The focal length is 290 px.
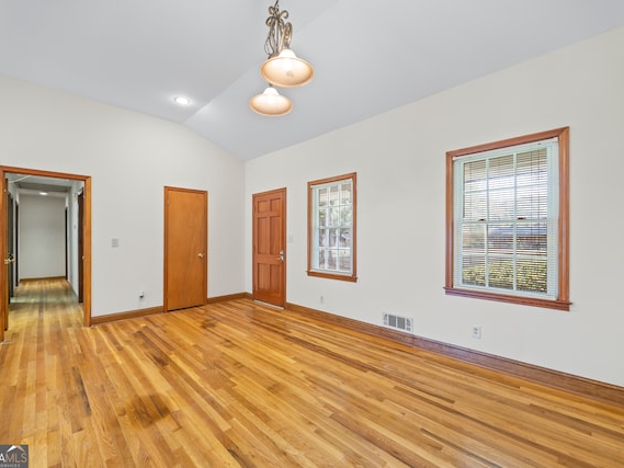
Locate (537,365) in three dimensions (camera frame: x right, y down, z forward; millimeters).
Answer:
(1998, 1165, 2564)

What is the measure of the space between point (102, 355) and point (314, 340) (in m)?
2.35

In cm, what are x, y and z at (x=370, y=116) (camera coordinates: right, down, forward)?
(77, -155, 381)

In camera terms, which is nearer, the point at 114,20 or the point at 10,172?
the point at 114,20

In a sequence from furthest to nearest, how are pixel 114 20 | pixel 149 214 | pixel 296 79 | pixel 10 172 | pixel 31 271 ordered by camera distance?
pixel 31 271
pixel 149 214
pixel 10 172
pixel 114 20
pixel 296 79

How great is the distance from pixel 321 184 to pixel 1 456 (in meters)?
4.05

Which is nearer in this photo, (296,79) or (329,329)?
(296,79)

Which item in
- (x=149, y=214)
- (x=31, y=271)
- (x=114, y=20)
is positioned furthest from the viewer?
(x=31, y=271)

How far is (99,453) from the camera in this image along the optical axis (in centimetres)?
170

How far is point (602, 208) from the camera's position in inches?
91.1

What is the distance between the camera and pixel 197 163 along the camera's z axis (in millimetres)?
5259

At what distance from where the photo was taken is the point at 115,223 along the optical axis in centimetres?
437

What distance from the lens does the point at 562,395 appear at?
238 centimetres

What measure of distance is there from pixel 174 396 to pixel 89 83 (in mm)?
3968

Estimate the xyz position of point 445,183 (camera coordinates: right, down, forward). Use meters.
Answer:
(1.46, -0.55, 3.15)

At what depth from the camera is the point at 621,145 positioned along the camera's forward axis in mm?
2250

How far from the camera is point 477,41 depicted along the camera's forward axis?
8.33 feet

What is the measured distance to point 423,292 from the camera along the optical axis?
130 inches

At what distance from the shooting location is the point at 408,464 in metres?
1.65

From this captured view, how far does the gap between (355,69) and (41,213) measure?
9.99 metres

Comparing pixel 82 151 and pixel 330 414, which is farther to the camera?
pixel 82 151

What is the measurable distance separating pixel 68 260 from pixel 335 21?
867 centimetres

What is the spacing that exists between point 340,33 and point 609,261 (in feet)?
9.90
